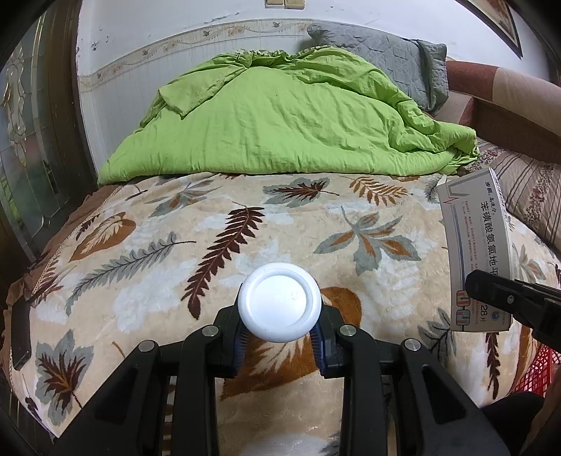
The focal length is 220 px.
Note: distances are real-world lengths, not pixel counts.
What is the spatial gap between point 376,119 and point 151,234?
701mm

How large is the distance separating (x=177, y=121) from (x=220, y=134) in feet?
0.495

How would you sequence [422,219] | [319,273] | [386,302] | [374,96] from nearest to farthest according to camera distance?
[386,302]
[319,273]
[422,219]
[374,96]

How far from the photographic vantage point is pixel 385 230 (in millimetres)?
322

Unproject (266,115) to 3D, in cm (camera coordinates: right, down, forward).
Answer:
(-3.6, -32.9, 53.8)

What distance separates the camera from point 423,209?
354mm

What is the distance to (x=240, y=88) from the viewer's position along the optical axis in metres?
0.538

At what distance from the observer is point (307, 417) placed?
122 millimetres

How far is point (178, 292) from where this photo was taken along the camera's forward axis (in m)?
0.228

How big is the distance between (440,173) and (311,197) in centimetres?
50.3

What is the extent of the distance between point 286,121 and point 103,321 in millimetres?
611

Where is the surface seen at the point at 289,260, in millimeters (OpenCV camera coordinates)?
(13, 35, 280)

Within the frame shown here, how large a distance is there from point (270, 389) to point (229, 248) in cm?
20.1

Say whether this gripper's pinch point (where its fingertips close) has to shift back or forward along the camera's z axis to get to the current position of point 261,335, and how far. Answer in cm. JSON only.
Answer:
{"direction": "back", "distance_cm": 6.3}

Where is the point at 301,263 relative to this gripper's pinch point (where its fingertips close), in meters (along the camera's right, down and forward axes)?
(0.029, 0.004, 0.143)

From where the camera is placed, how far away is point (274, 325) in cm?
6.8

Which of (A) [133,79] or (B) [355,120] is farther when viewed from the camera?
(A) [133,79]

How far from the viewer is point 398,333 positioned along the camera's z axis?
0.175 meters

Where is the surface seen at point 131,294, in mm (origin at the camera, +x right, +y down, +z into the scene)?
(-190, 78, 221)

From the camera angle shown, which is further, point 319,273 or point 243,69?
point 243,69

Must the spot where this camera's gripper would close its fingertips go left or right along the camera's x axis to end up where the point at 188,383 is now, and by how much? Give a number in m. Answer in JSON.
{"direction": "left", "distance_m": 0.028}

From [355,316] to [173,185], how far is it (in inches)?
18.84

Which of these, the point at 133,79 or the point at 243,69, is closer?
the point at 243,69

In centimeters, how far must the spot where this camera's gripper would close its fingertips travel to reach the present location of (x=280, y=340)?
6.2

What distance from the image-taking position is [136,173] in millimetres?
507

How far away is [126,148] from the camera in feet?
1.679

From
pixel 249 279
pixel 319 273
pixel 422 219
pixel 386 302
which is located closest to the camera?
pixel 249 279
